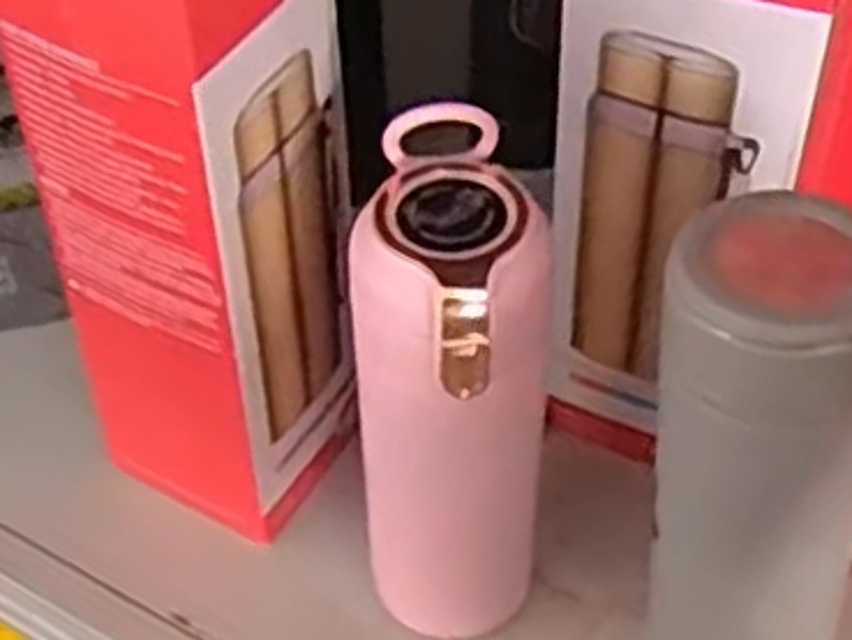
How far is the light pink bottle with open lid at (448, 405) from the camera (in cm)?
47.2
